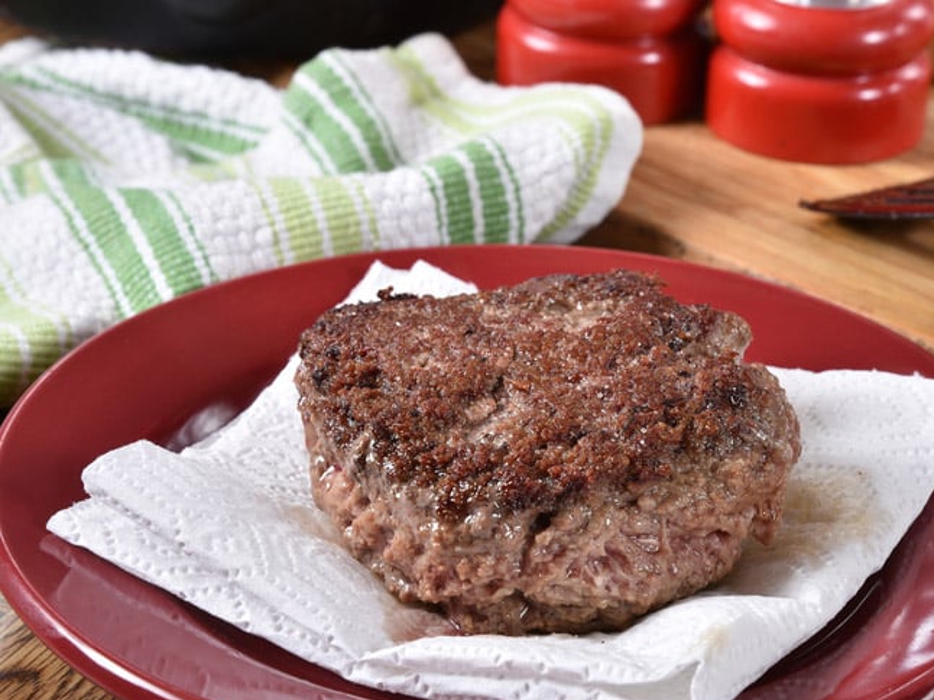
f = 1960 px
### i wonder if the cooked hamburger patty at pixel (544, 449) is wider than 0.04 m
yes

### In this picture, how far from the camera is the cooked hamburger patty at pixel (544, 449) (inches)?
It's about 15.4 in away.

